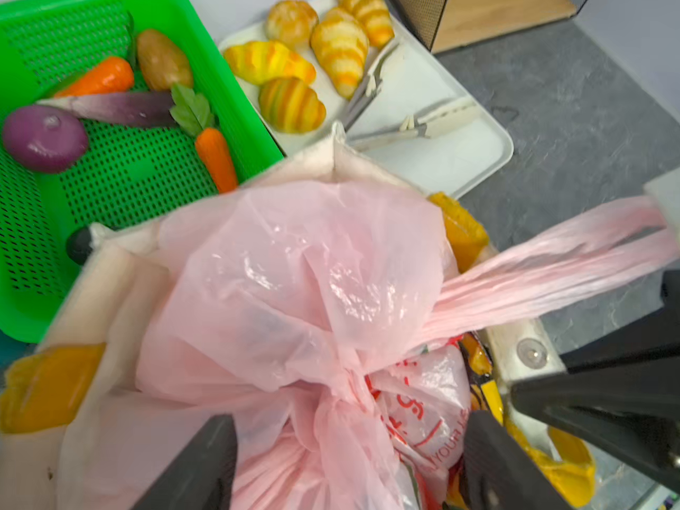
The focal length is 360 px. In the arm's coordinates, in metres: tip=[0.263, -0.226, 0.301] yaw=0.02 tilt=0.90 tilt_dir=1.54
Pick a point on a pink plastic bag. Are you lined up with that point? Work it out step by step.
Pink plastic bag: at (317, 290)
Spot straight below the gripper: (330, 427)
Gap right in the picture ≈ -0.006 m
Gap up in the picture ≈ 0.049 m
Picture right, in the arm's axes = (cos(yaw), sin(yaw)) = (cos(0.02), sin(0.02)) = (1.000, 0.020)
Picture up, in the arm's axes = (-sin(yaw), cos(yaw)) = (-0.020, 1.000)
Move = gap right × picture right + gap up × picture up = -0.006 × (1.000, 0.020) + 0.049 × (-0.020, 1.000) = (-0.007, 0.049) m
Target = tip + move = (0.263, -0.226) + (-0.007, 0.049) = (0.256, -0.177) m
Length of the move = √((-0.007)² + 0.049²) = 0.049 m
Lined up (within 0.02 m)? 0.049 ≥ 0.02, so no
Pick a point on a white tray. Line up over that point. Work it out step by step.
White tray: at (448, 163)
Spot straight below the gripper: (330, 427)
Gap right in the picture ≈ 0.167 m
Gap up in the picture ≈ 0.285 m
Picture right, in the arm's axes = (cos(yaw), sin(yaw)) = (cos(0.02), sin(0.02)) = (1.000, 0.020)
Picture up, in the arm's axes = (-sin(yaw), cos(yaw)) = (-0.020, 1.000)
Move = gap right × picture right + gap up × picture up = 0.167 × (1.000, 0.020) + 0.285 × (-0.020, 1.000) = (0.161, 0.288) m
Target = tip + move = (0.263, -0.226) + (0.161, 0.288) = (0.424, 0.062) m
Length of the move = √(0.161² + 0.288²) = 0.330 m
Already lined up (within 0.02 m)? 0.330 ≥ 0.02, so no
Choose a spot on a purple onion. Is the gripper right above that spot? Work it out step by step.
Purple onion: at (46, 142)
Spot straight below the gripper: (330, 427)
Gap right in the picture ≈ -0.297 m
Gap up in the picture ≈ 0.251 m
Picture right, in the arm's axes = (cos(yaw), sin(yaw)) = (cos(0.02), sin(0.02)) = (1.000, 0.020)
Picture up, in the arm's axes = (-sin(yaw), cos(yaw)) = (-0.020, 1.000)
Move = gap right × picture right + gap up × picture up = -0.297 × (1.000, 0.020) + 0.251 × (-0.020, 1.000) = (-0.302, 0.245) m
Target = tip + move = (0.263, -0.226) + (-0.302, 0.245) = (-0.039, 0.019) m
Length of the move = √((-0.302)² + 0.245²) = 0.389 m
Lined up (within 0.02 m)? 0.389 ≥ 0.02, so no
